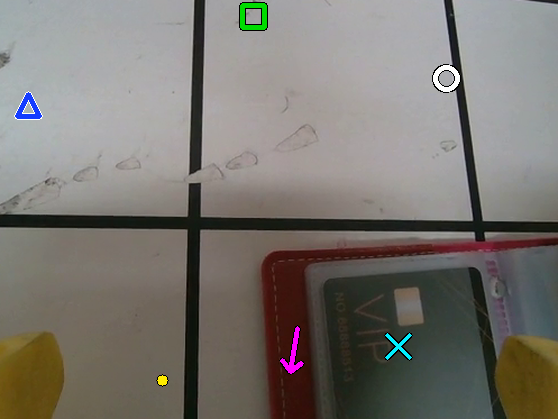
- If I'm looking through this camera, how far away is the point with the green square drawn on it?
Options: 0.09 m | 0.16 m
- 0.16 m
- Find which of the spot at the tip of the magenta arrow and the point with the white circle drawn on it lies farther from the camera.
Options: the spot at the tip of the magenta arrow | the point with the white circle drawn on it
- the point with the white circle drawn on it
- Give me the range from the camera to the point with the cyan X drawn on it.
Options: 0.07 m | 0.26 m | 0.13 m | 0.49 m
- 0.13 m
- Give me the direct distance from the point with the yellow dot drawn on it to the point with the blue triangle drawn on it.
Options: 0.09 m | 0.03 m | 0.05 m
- 0.09 m
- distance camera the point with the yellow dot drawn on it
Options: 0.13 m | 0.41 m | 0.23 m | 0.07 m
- 0.13 m
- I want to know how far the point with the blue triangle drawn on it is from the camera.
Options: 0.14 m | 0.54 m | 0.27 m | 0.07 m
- 0.14 m
